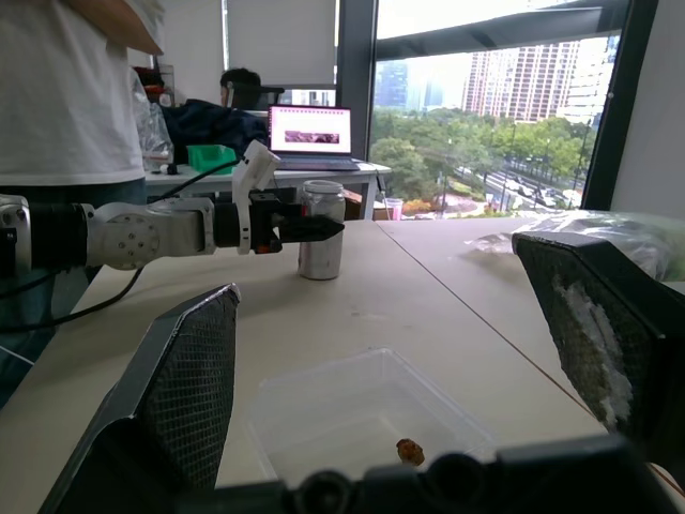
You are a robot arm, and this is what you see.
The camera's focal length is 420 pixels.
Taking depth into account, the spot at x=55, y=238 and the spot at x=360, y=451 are 30 centimetres apart.
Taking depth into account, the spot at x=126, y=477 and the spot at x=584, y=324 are 8 centimetres apart.
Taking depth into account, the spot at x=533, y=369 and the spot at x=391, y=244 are 33 centimetres apart.
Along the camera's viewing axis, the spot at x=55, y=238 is 35 centimetres out.
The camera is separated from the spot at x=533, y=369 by 36 centimetres.
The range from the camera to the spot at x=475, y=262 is 62 centimetres.
